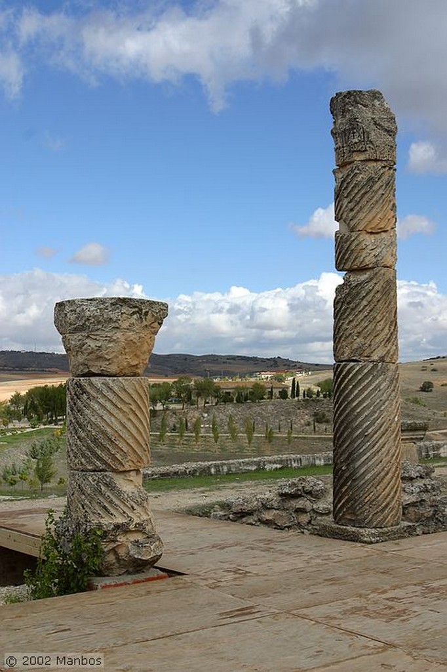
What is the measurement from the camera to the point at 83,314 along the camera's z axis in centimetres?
634

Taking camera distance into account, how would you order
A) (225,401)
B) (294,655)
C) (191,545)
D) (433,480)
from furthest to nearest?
1. (225,401)
2. (433,480)
3. (191,545)
4. (294,655)

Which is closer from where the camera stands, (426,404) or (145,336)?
(145,336)

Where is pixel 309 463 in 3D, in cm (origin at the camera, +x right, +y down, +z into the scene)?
(199, 294, 1814)

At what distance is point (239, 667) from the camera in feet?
13.6

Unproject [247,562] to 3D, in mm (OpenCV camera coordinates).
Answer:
(210, 1978, 6887)

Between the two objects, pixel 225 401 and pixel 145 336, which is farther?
pixel 225 401

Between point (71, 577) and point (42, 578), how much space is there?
0.28 metres

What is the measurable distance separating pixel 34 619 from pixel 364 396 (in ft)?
13.2

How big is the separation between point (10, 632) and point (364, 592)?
2.49 meters

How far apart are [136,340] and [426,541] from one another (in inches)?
143

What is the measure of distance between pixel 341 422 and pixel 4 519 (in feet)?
14.8

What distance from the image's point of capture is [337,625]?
4.91 meters

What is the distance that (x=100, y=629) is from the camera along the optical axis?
4891 millimetres

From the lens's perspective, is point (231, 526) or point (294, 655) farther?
point (231, 526)

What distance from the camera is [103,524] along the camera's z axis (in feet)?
20.3

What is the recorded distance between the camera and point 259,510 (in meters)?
9.32

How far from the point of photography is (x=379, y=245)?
8.07 m

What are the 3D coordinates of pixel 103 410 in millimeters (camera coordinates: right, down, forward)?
(-954, 593, 6270)

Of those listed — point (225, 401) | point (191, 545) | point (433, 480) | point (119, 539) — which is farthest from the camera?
point (225, 401)

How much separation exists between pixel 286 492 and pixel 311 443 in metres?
20.4

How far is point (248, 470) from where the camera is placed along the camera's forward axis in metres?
17.0

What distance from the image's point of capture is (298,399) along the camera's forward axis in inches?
1594
